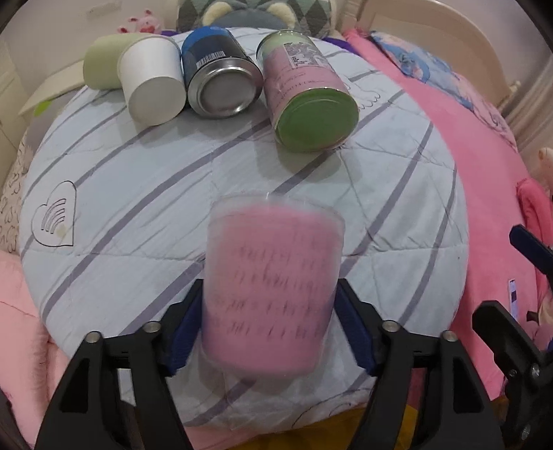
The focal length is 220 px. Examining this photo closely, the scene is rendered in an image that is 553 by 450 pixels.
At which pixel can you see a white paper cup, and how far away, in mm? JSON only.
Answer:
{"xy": [154, 86], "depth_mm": 127}

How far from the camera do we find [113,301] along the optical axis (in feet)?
0.339

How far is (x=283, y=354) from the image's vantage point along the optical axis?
7.6 centimetres

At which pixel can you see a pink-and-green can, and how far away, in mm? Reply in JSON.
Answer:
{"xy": [308, 96], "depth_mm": 123}

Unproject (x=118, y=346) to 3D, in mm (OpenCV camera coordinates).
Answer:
(-61, 47, 60)

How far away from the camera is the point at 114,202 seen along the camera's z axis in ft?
0.421

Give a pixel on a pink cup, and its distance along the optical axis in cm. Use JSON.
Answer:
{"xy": [274, 294], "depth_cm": 7.8}

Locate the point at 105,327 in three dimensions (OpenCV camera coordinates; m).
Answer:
(-0.105, 0.064, 0.095)

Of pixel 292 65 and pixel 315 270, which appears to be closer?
pixel 315 270

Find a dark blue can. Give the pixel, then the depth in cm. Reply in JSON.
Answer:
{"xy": [219, 78], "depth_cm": 13.7}

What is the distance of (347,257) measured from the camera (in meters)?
0.142

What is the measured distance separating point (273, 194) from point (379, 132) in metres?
0.144

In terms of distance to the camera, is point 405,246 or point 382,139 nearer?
point 405,246

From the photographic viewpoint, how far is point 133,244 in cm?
12.0

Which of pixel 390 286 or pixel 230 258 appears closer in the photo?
pixel 230 258

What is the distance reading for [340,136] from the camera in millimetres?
158

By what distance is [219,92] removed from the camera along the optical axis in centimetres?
14.9

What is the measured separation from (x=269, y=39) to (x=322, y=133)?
0.124 m

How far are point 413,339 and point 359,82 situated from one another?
1.015 ft

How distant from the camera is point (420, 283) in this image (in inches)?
5.45
